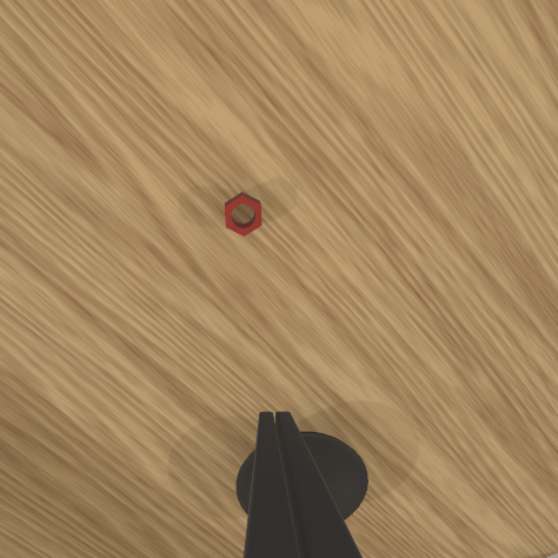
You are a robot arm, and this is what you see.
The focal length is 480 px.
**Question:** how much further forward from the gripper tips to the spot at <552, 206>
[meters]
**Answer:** Approx. 0.18 meters

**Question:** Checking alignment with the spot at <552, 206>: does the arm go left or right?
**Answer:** Right

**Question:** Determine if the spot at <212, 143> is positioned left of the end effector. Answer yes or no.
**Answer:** Yes

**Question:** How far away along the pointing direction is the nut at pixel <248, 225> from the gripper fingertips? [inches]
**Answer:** Approx. 7 inches

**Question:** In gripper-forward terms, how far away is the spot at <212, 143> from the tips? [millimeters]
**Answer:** Approx. 180 millimeters

